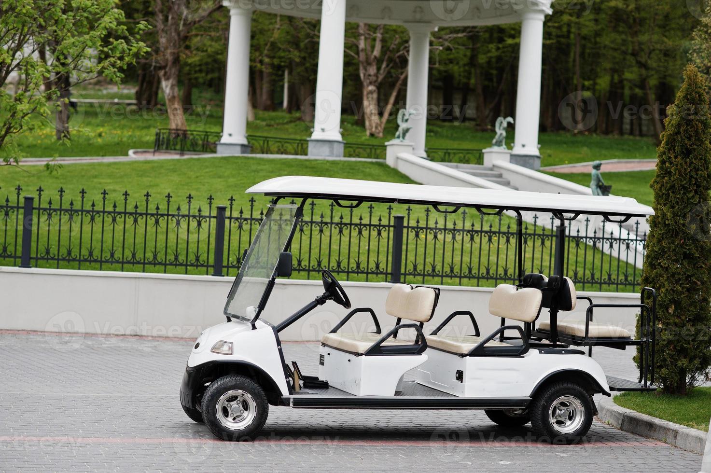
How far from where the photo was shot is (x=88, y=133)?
13984 millimetres

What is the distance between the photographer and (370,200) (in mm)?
7176

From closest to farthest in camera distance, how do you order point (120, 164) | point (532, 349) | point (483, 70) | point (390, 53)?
1. point (532, 349)
2. point (120, 164)
3. point (390, 53)
4. point (483, 70)

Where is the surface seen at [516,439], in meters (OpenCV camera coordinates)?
(1.53, 1.93, 7.75)

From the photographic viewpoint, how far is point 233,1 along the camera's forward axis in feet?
88.8

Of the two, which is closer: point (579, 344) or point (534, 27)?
point (579, 344)

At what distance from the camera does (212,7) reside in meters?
33.6

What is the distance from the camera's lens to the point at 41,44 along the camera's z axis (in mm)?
14188

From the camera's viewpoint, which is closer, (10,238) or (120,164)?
(10,238)

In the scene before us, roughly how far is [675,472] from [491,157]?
19774mm

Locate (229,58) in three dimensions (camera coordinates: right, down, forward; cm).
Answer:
(-421, -596, 2720)

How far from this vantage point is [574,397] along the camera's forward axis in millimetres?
7598

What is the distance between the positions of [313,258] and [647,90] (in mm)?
34030

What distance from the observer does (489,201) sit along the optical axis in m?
7.37

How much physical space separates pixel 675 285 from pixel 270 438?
4.63m

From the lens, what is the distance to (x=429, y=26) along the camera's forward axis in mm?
29188

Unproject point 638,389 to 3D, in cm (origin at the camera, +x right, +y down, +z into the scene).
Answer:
(269, 145, 774)

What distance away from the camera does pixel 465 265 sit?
14477mm

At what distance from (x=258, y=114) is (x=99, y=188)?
3006cm

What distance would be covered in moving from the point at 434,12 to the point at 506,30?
1997 centimetres

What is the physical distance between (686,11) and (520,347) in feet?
137

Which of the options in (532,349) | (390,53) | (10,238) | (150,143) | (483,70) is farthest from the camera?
(483,70)

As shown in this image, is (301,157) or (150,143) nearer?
(301,157)
